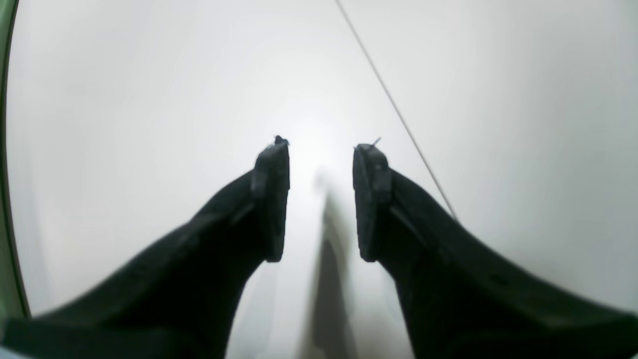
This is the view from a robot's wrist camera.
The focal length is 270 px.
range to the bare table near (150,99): 20 centimetres
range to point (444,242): 6 centimetres
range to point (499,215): 15 centimetres
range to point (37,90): 22 centimetres
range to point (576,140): 14 centimetres
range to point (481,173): 15 centimetres
